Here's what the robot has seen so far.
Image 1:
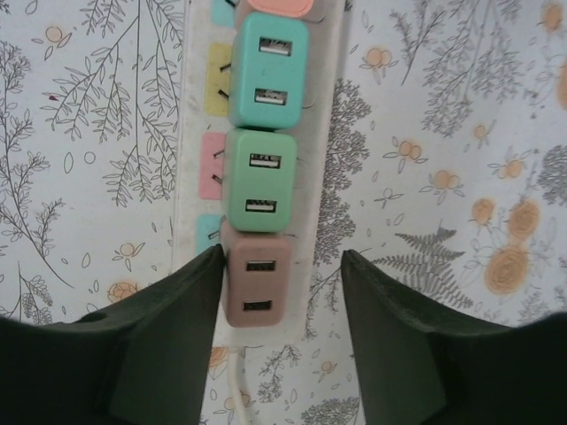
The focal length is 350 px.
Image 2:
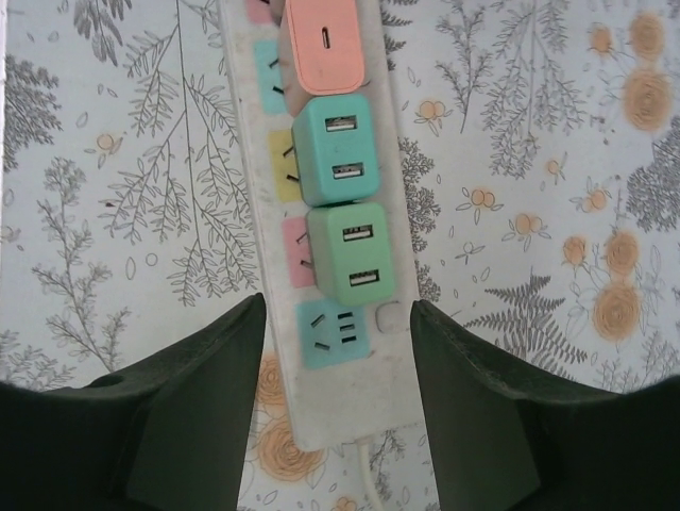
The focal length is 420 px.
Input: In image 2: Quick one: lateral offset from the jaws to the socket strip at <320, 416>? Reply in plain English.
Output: Roughly 0.009 m left for the socket strip at <320, 416>.
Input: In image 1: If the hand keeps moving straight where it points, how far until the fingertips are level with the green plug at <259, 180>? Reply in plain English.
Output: 0.016 m along the approach axis.
